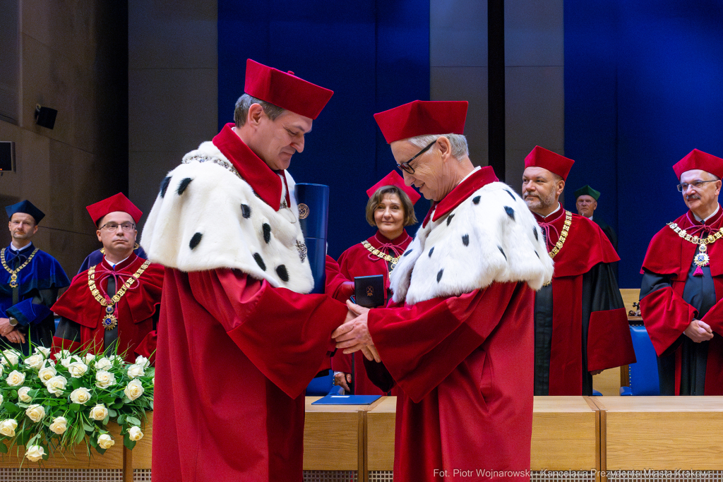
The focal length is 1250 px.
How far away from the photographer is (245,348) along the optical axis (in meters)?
3.64

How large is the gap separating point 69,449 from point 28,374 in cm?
50

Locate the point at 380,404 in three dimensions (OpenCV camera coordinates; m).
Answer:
(0.07, 0.65, 4.97)

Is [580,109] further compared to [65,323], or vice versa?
[580,109]

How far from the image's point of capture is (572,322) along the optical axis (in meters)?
7.96

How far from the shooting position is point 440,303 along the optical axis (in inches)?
145

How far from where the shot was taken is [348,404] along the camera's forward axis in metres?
4.84

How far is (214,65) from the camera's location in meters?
17.5

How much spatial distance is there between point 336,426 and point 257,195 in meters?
1.02

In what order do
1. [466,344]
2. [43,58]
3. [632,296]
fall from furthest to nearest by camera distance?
[43,58], [632,296], [466,344]

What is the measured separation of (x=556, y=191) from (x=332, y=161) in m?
8.76

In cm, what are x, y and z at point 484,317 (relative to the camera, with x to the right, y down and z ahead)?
(36, 22, 365)

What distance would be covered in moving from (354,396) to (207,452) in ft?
5.58

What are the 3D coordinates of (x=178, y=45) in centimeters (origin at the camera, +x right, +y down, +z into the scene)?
(-255, -274, 1753)

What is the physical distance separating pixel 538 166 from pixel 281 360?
5081mm

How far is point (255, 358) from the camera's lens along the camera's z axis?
366 centimetres

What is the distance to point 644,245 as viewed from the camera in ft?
54.0

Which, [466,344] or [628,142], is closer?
[466,344]

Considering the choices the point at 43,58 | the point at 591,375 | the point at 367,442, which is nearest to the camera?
the point at 367,442

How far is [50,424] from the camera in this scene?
4.43 meters

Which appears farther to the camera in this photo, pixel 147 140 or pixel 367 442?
pixel 147 140

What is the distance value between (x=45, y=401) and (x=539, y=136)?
512 inches

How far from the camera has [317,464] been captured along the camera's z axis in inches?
181
